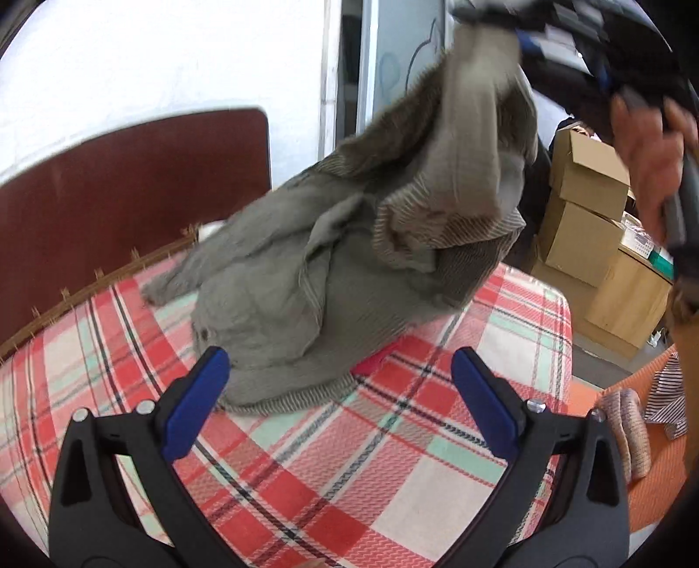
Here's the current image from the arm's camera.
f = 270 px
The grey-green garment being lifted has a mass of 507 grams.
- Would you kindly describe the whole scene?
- The view is of a bedroom-like space, with a red, white and green checked cover on a bed and a dark reddish-brown headboard against a white wall. A crumpled grey-green piece of clothing is held up at one end by a dark gripper, with a person's hand visible at the right. Cardboard boxes are stacked in the background, and more fabric lies on an orange surface at the lower right.
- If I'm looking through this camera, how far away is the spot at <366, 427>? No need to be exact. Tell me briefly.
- Roughly 221 millimeters from the viewpoint.
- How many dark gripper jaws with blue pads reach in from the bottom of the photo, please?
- There are two gripper jaws with blue pads.
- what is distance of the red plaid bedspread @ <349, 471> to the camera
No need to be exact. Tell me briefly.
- Somewhere near 184 millimeters.
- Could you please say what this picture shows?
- A grey-green garment with a striped lining is being lifted by a gripper above a bed with a plaid cover.
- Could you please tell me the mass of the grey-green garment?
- The grey-green garment has a mass of 507 grams.
